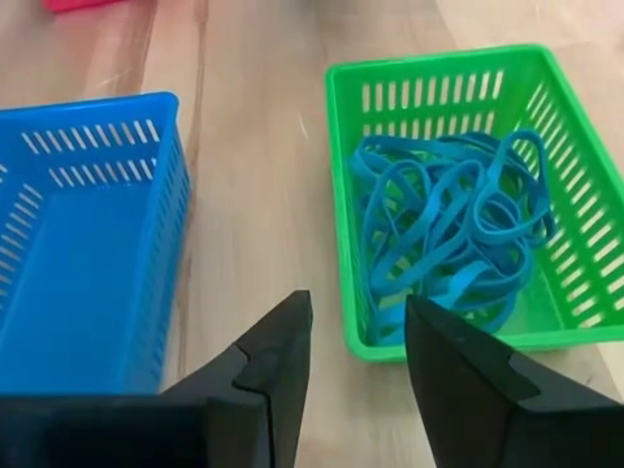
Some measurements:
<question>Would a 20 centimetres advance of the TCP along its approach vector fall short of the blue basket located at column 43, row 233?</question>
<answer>no</answer>
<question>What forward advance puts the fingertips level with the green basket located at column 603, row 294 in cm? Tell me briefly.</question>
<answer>Roughly 5 centimetres.</answer>
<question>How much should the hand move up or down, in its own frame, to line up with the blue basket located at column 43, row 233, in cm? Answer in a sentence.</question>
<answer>It's 3 centimetres down in the gripper's frame.</answer>
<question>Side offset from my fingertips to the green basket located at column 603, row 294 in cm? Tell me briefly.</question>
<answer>Looks like 10 centimetres right.</answer>
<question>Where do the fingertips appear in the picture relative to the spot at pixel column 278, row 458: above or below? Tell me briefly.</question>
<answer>The fingertips appear above the spot at pixel column 278, row 458 in the picture.</answer>
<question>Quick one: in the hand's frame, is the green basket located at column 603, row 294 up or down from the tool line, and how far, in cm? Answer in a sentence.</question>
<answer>Shift 3 centimetres down.</answer>
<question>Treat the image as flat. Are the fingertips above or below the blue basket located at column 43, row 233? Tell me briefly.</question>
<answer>The fingertips appear below the blue basket located at column 43, row 233 in the image.</answer>
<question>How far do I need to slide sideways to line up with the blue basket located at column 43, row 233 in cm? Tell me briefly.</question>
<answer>Looks like 17 centimetres left.</answer>
